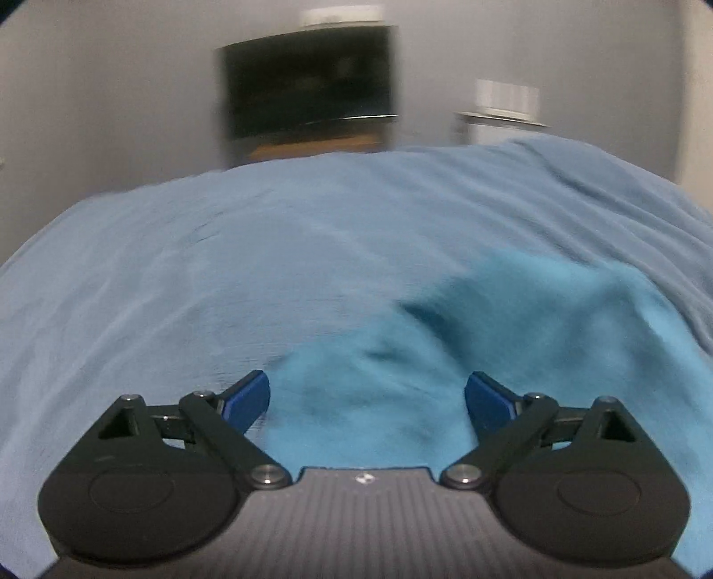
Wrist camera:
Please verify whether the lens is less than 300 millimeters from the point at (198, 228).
no
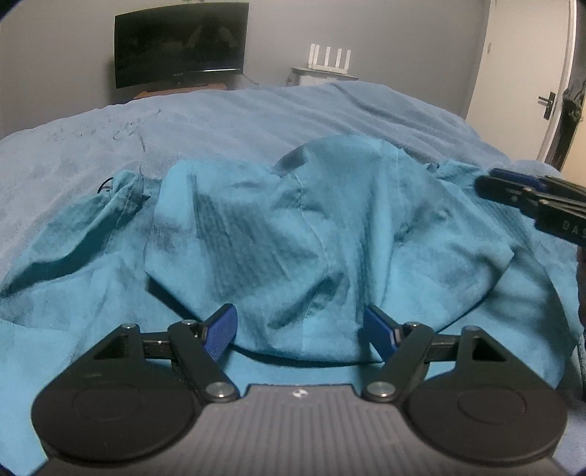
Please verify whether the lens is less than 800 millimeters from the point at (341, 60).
no
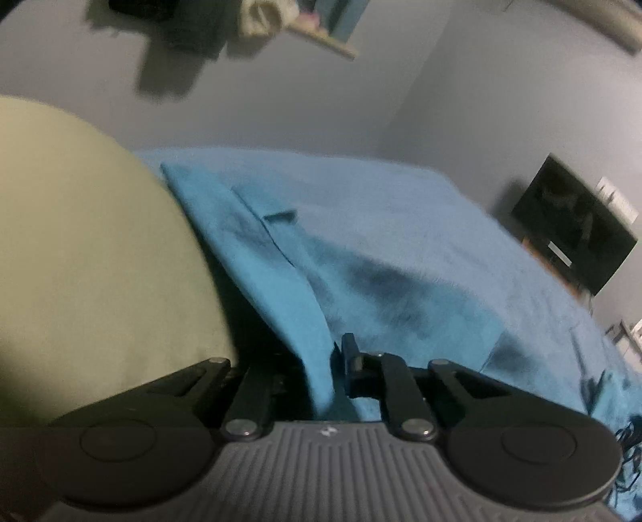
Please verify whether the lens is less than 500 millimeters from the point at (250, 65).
no
